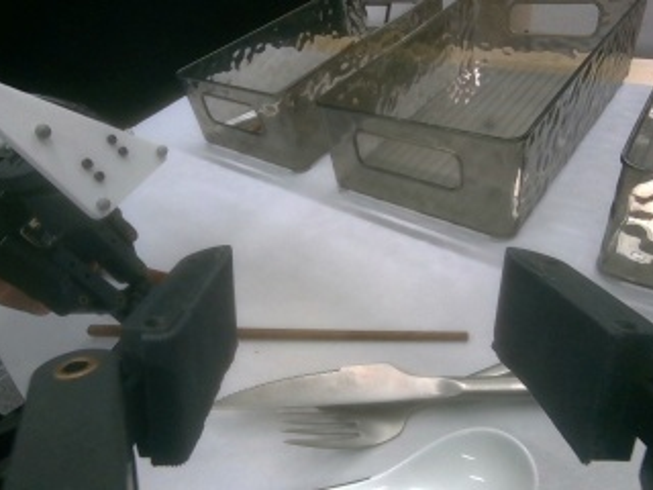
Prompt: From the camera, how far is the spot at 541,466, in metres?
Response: 0.192 metres

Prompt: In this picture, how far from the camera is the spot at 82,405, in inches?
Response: 2.2 inches

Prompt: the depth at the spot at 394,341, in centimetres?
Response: 25.3 centimetres

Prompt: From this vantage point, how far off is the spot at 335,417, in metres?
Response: 0.223 metres

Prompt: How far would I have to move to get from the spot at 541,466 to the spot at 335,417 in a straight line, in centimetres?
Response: 9.5 centimetres

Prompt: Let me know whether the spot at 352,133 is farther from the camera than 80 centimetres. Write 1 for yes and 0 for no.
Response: 0

